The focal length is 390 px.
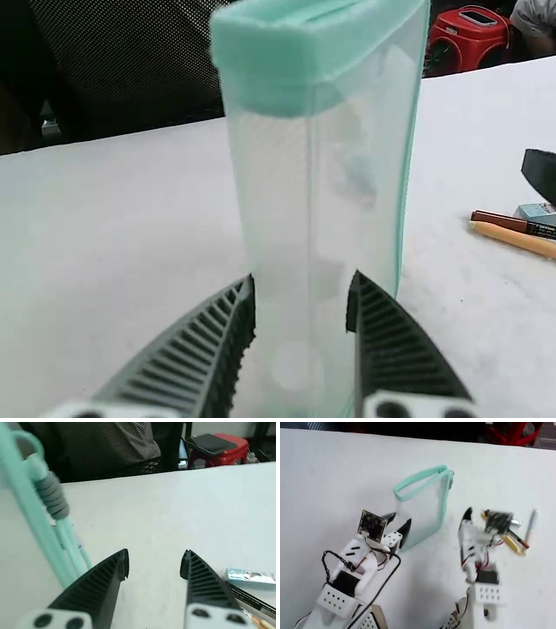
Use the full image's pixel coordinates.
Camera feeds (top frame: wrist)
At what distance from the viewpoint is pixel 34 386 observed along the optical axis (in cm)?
24.7

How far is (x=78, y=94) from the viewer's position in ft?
1.96

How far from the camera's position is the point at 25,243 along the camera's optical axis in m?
0.34

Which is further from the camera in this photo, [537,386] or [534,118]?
[534,118]

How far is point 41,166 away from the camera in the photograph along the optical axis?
416 mm

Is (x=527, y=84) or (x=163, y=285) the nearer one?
(x=163, y=285)

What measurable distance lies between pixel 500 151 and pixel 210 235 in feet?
0.91

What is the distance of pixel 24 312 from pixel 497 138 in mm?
434

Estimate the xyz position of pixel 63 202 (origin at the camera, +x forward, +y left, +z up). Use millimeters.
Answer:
(373, 205, 8)

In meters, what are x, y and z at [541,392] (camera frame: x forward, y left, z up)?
(0.219, -0.147, -0.101)

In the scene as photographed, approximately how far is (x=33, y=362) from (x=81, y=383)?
4.2 cm

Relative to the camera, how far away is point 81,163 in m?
0.41

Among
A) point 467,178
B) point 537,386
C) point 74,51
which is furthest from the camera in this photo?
point 74,51

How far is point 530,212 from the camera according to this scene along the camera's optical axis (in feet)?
1.00

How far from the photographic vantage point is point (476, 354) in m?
0.24

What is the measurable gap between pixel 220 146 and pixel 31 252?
198mm

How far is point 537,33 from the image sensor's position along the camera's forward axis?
116.8cm
